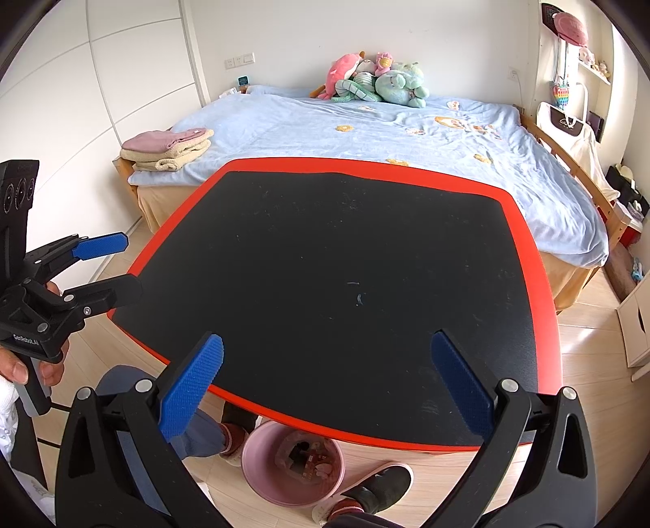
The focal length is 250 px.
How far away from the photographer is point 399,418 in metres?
0.208

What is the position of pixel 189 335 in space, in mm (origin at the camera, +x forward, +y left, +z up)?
(288, 180, -96)

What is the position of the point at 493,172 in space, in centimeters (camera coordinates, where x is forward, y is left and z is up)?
(62.0, -53.2, 28.5)

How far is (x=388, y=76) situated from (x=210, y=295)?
1292 mm

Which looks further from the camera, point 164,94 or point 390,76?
point 164,94

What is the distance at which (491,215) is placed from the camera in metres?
0.391

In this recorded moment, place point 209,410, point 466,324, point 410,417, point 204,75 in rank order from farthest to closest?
point 204,75 > point 209,410 > point 466,324 > point 410,417

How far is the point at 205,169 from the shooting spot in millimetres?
701

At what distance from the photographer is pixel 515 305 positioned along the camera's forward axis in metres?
0.269

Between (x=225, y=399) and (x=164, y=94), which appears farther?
(x=164, y=94)

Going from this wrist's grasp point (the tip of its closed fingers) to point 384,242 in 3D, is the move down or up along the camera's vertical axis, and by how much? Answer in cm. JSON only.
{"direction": "up", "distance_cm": 6.8}

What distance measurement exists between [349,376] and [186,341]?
21.2 cm

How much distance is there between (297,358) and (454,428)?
18.9cm

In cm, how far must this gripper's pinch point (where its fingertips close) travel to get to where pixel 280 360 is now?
15.9

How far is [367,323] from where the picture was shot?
283 millimetres

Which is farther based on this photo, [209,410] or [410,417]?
[209,410]

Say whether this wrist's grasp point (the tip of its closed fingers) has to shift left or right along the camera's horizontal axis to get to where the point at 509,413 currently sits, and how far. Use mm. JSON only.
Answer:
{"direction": "right", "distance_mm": 54}

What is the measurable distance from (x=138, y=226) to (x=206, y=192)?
4.060ft

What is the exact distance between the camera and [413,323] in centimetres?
27.6

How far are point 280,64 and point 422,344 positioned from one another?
1824mm

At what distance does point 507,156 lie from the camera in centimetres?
71.3

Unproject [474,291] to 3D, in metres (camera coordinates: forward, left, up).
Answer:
(0.293, -0.203, -0.038)

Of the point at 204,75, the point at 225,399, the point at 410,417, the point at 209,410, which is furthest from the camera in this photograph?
the point at 204,75

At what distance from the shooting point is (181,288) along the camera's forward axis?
0.340m

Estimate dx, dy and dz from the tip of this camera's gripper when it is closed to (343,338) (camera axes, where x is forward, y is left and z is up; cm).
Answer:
(14.5, -2.0, -4.8)

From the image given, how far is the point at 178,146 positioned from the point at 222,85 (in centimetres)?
127.6

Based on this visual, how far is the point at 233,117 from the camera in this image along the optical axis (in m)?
0.970
